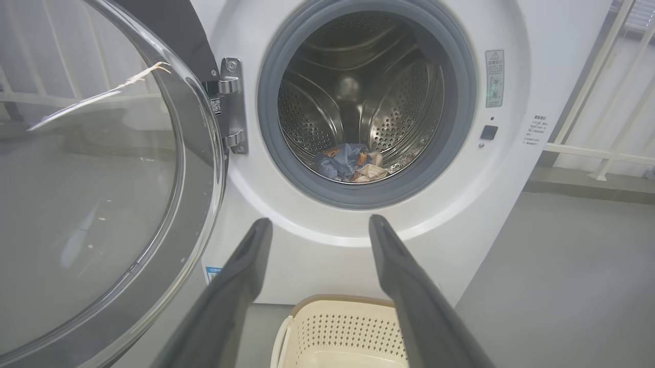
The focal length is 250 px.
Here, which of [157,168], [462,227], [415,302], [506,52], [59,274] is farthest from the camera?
[462,227]

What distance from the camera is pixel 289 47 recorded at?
0.338 metres

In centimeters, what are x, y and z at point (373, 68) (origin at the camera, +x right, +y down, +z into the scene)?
(12.6, -29.7, 67.7)

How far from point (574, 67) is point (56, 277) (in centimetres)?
63.1

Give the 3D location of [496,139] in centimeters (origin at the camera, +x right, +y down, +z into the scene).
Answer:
(27.7, -6.1, 40.1)

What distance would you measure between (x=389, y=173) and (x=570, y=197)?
1.363 meters

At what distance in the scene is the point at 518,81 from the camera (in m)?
0.353

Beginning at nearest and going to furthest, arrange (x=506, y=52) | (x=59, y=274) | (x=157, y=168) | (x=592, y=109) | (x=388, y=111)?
(x=59, y=274)
(x=157, y=168)
(x=506, y=52)
(x=388, y=111)
(x=592, y=109)

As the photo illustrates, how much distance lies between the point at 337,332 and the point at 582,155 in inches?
66.95

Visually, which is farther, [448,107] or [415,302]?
[448,107]

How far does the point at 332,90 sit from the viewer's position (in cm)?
71.0

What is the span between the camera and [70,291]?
8.13 inches

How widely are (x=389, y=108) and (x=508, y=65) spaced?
391mm

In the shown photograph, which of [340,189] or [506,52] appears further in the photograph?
[340,189]

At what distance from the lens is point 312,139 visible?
0.759 m

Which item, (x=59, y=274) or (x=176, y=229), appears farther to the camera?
(x=176, y=229)

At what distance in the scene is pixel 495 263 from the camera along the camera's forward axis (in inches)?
30.49

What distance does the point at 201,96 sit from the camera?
0.204m

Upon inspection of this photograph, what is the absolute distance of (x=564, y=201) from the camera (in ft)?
3.940

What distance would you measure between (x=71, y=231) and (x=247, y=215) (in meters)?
0.270

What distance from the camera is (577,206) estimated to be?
1.170 m

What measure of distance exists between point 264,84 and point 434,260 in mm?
460

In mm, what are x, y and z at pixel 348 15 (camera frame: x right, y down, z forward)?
(29, -216, 328)
